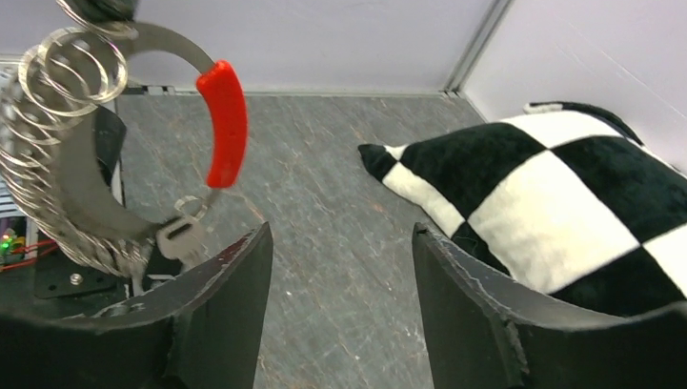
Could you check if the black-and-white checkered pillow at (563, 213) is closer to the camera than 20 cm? no
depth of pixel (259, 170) 0.60 m
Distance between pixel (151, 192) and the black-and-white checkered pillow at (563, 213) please 0.51 m
